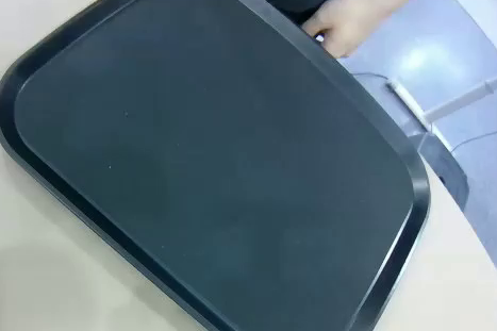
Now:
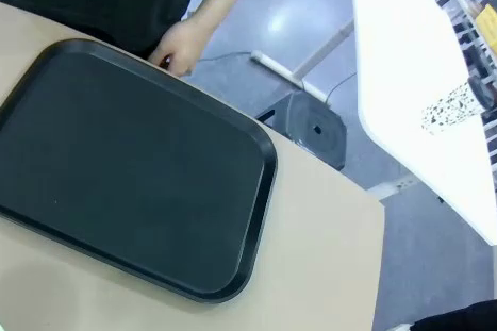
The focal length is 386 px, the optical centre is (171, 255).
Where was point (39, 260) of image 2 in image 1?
[57, 245]
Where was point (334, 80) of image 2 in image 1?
[463, 135]
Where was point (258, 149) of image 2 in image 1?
[409, 186]
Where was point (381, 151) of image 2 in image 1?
[488, 226]
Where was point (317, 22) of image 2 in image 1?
[459, 70]
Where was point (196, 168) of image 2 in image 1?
[326, 182]
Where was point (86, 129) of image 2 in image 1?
[187, 77]
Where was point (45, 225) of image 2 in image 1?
[81, 196]
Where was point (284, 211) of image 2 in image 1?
[417, 279]
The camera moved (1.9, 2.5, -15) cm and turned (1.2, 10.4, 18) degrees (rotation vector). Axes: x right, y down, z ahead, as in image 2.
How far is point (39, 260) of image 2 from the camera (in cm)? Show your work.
Same point in image 1: (57, 245)
Lens distortion: too large to triangulate
Depth by eye ≈ 38.3 cm
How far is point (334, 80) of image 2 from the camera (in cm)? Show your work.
Same point in image 1: (463, 135)
Lens distortion: too large to triangulate
Depth by eye ≈ 186.3 cm
